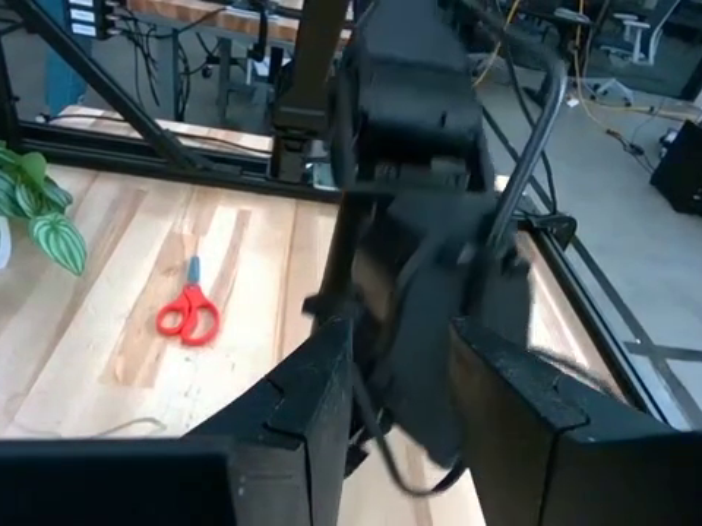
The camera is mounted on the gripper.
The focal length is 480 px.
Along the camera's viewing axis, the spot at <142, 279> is 48.1 centimeters out.
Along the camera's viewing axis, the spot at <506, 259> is 17.8 centimeters out.
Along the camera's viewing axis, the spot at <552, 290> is 60.0 centimeters out.
